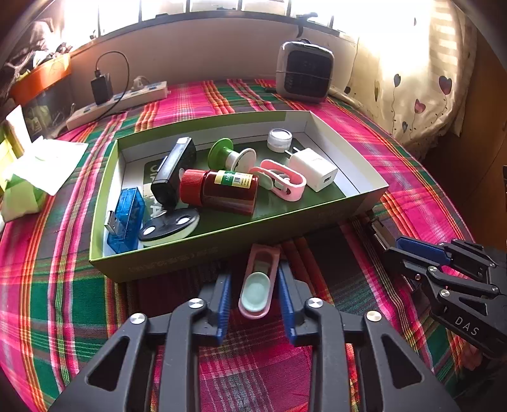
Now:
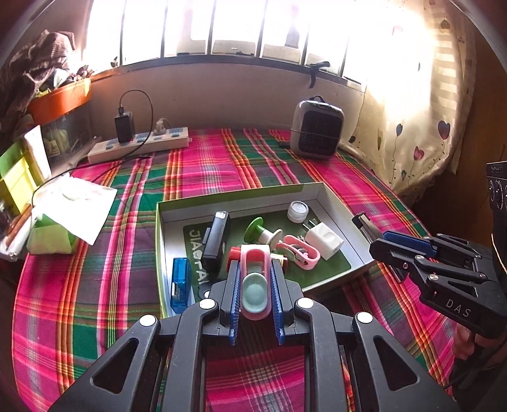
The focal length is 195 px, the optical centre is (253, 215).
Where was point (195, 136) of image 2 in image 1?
[175, 89]
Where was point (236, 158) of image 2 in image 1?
[215, 101]
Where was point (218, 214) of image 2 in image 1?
[179, 140]
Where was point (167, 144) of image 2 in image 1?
[144, 98]
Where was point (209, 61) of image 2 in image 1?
[189, 18]
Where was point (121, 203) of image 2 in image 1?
[89, 155]
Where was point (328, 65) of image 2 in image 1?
[316, 16]
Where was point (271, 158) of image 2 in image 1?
[254, 99]
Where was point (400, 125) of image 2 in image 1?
[398, 76]
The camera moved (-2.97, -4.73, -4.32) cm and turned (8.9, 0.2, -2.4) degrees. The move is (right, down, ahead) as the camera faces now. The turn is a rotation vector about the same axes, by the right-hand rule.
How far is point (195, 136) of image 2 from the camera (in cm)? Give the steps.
Match in image 1: (175, 89)
Lens distortion: too large to triangulate
Depth by eye ≈ 46.4 cm
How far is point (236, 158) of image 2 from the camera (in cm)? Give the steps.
Match in image 1: (215, 101)
Lens distortion: too large to triangulate
Depth by eye ≈ 38.8 cm
